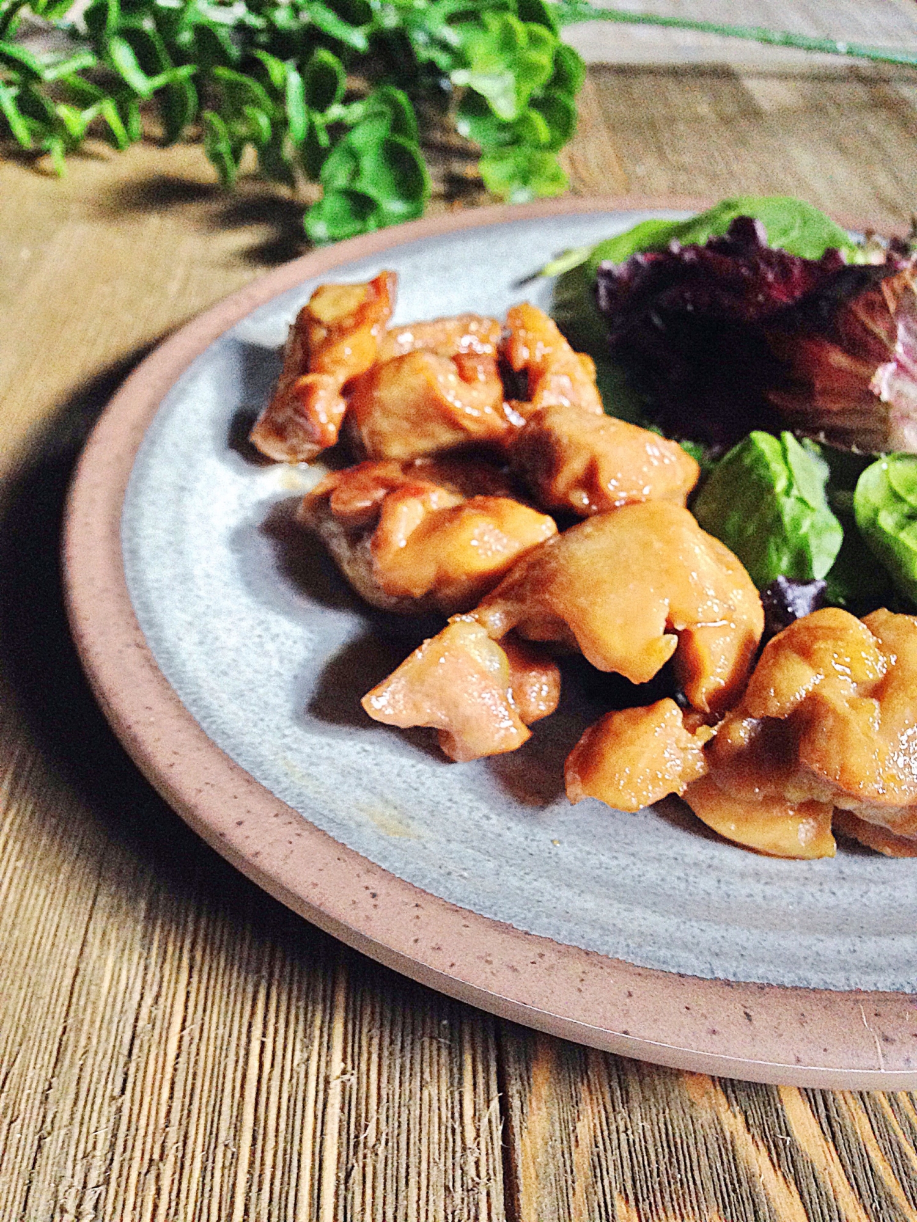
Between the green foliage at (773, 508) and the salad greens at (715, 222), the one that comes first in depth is the green foliage.
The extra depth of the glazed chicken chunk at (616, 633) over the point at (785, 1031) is 43 mm.
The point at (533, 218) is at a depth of 423 mm.
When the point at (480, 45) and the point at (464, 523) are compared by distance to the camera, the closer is the point at (464, 523).
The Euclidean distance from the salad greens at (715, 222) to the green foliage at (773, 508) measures 104 mm.
